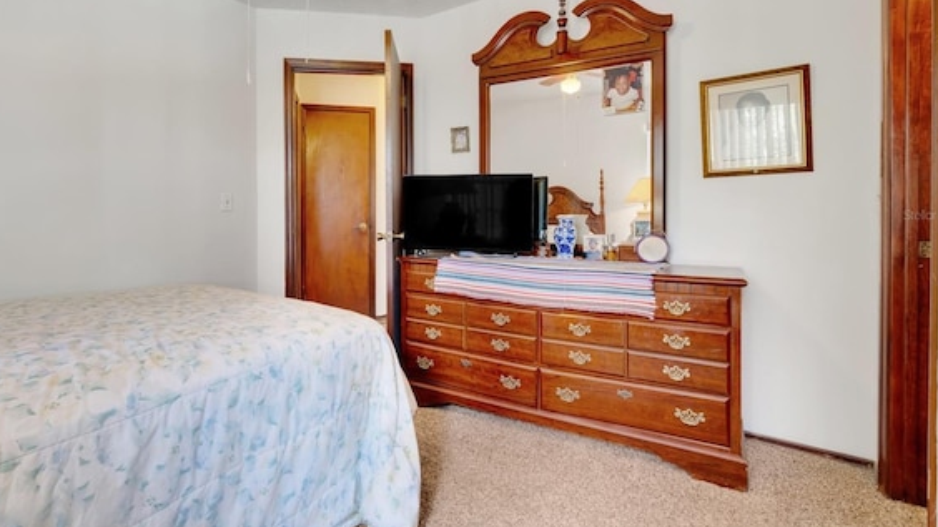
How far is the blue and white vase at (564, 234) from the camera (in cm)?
253.9
